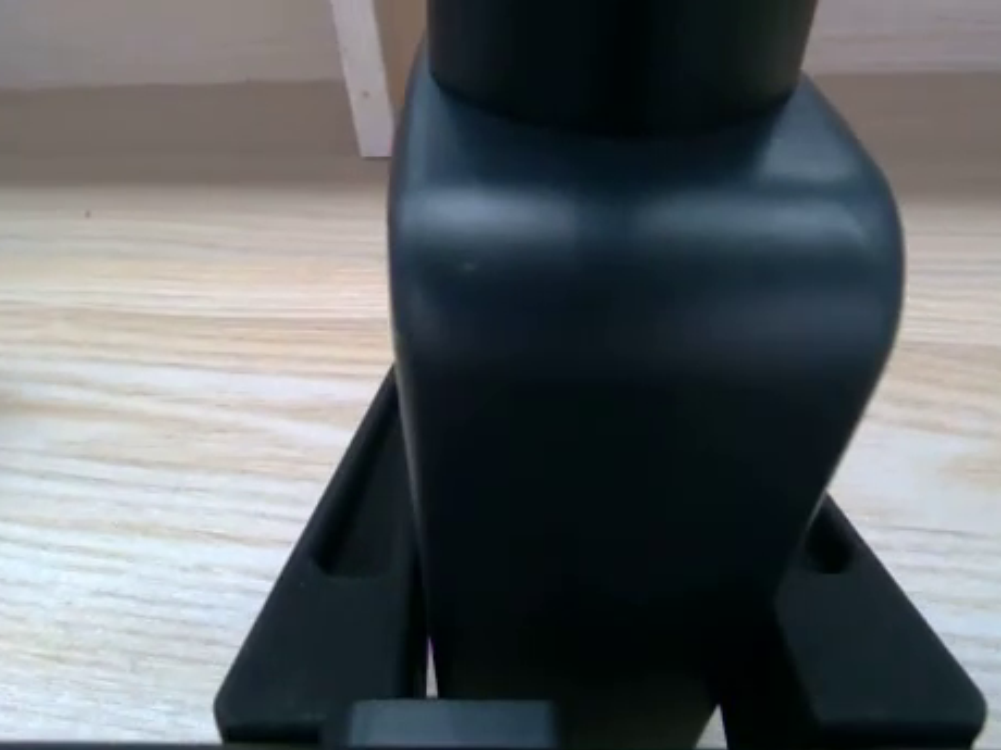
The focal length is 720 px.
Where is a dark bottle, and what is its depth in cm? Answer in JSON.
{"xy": [647, 225], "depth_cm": 4.9}
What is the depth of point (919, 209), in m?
0.26
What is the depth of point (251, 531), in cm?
18.3
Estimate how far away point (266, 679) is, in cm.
6.8
